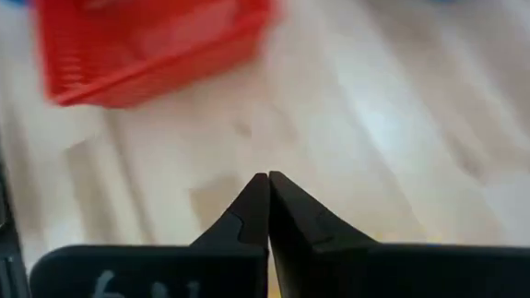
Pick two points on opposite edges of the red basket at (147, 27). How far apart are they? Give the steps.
Physical size ≈ 14.7 cm
Edges: (39, 36), (260, 36)
Size in pixels = 260 - 39 = 221 px
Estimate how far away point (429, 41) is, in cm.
21.5
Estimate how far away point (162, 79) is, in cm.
20.2
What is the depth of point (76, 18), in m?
0.252
